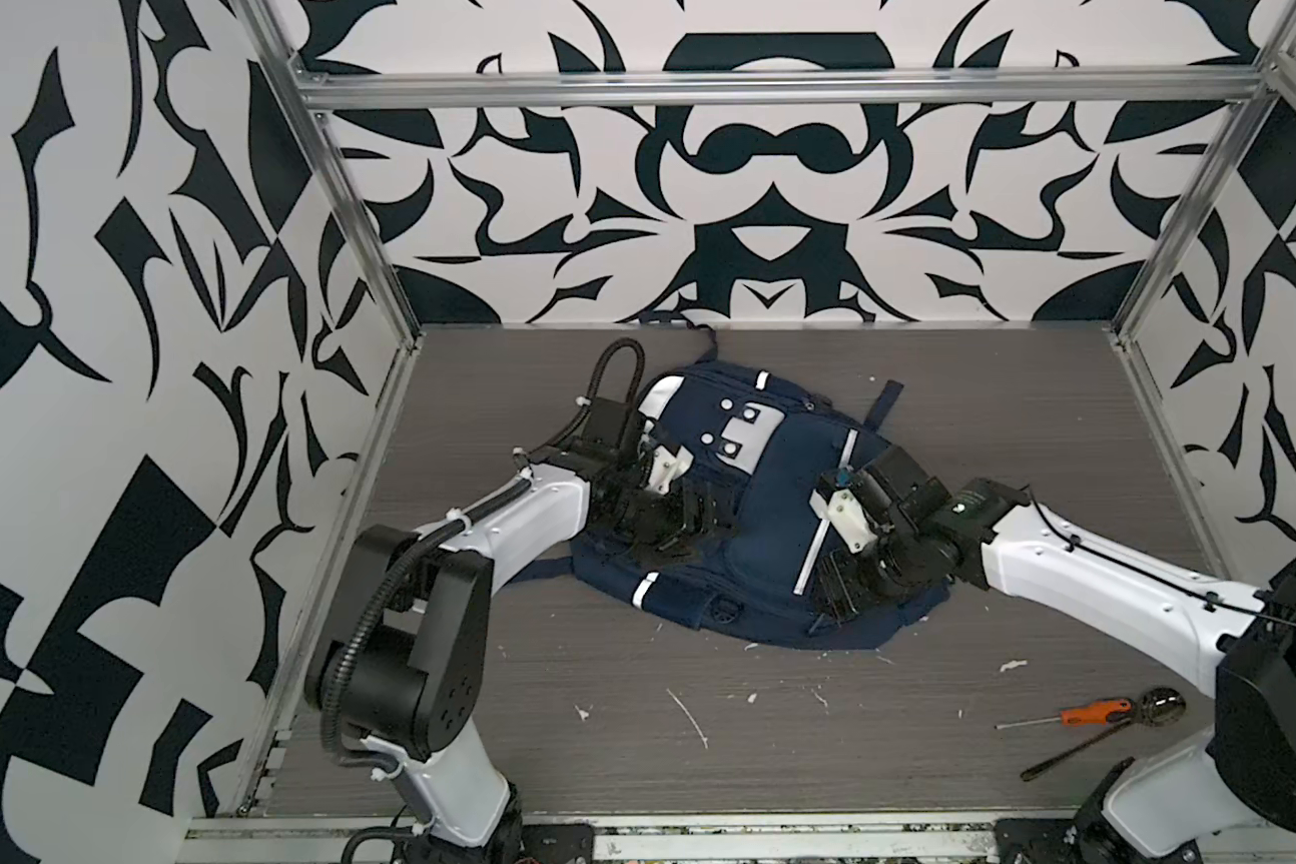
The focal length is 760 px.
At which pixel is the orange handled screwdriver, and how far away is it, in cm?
(1078, 716), 83.5 cm
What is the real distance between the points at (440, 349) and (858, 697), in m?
0.854
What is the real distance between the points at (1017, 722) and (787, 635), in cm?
27.0
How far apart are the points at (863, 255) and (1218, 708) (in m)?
0.855
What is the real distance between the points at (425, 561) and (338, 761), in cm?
12.8
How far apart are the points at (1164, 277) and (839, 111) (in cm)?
58.5
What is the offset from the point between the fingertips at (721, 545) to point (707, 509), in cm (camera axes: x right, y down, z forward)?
-1.4, -5.3, -7.4
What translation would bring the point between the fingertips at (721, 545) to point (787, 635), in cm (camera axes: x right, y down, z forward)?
7.6, 9.8, -2.7
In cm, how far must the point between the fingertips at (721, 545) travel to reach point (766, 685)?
16.8
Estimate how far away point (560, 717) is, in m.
0.863
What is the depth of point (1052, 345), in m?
1.248
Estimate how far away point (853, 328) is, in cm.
129.0
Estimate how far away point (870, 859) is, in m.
0.769
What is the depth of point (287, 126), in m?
0.974
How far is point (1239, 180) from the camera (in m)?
1.033
